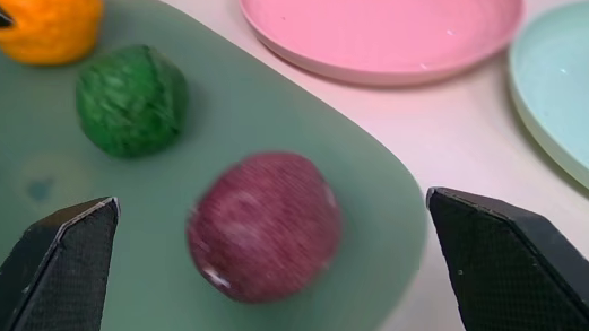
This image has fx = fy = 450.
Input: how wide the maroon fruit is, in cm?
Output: 6.0 cm.
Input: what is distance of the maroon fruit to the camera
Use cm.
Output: 16.1 cm.
